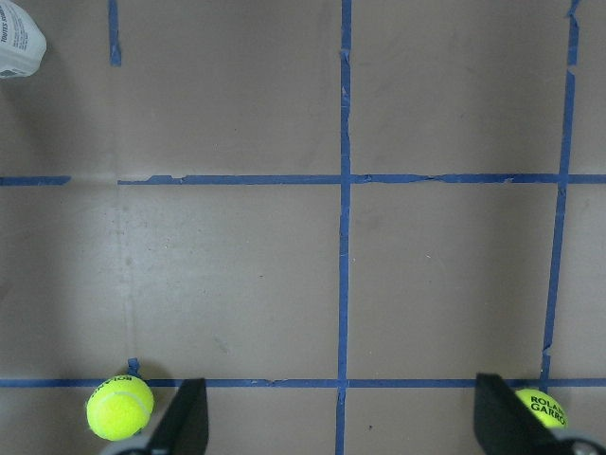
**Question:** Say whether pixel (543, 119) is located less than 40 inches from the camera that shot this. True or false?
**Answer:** True.

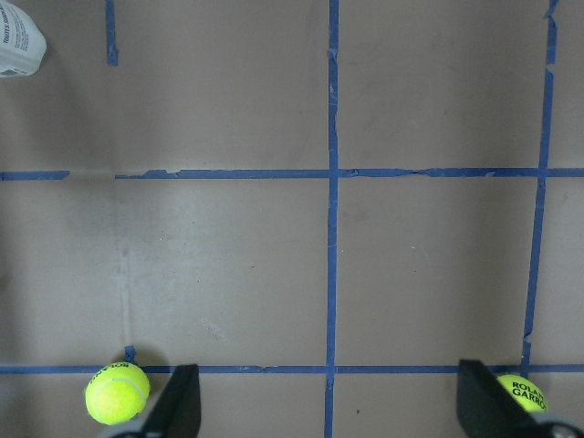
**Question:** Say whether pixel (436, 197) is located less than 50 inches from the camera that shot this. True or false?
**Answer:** True.

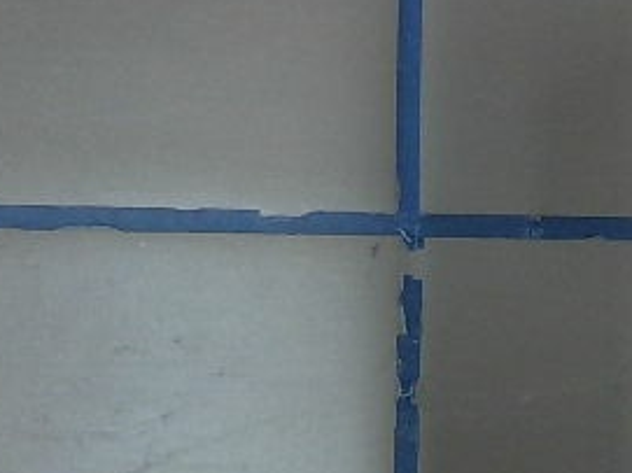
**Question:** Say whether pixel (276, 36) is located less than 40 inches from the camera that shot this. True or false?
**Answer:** True.

